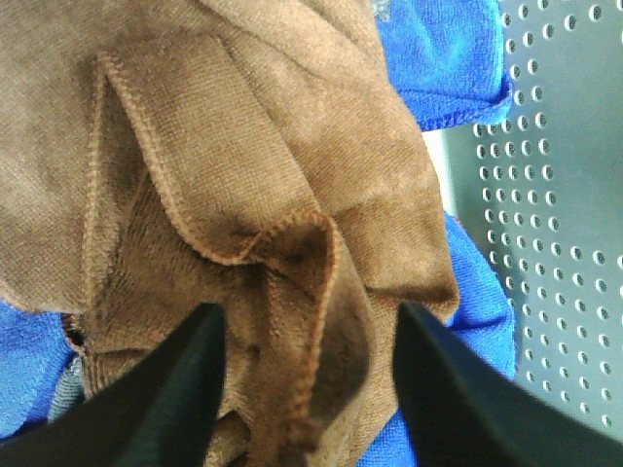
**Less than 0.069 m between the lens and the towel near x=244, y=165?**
nope

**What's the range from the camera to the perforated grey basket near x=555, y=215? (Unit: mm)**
The perforated grey basket near x=555, y=215 sits about 187 mm away.

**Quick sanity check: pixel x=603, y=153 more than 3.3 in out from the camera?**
yep

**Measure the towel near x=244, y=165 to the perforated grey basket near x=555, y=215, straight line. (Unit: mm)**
About 123 mm, straight-line.

